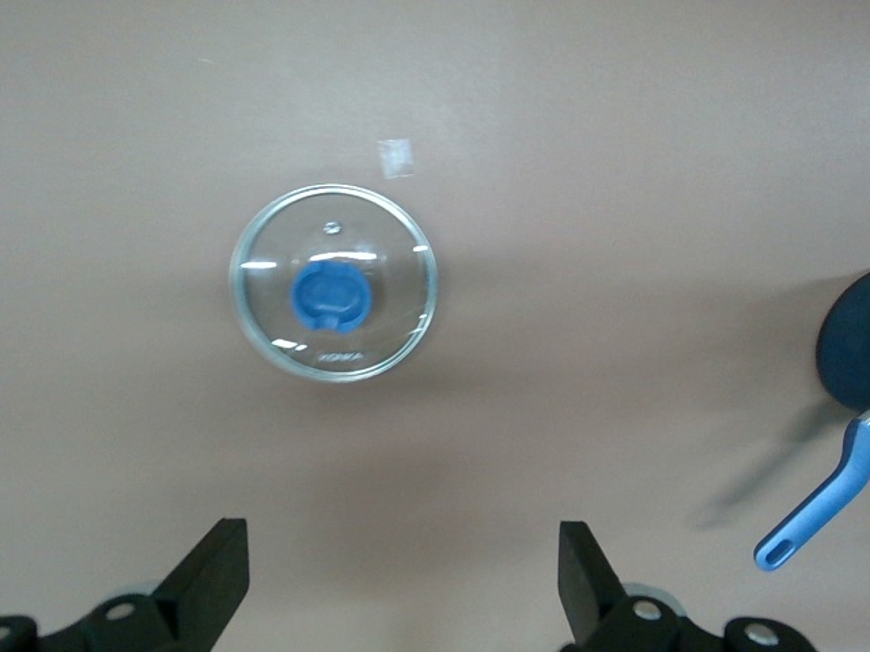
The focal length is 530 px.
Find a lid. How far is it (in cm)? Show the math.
Location: (333, 272)
Endpoints: (231, 283), (437, 283)
Span in pixels = 437 − 231 = 206 px
Physical span ≈ 17.4 cm
Depth = focal length × physical span ÷ span in pixels = 530 × 17.4 ÷ 206 = 44.8 cm
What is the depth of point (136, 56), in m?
0.389
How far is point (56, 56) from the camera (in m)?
0.384
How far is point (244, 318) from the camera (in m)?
0.451
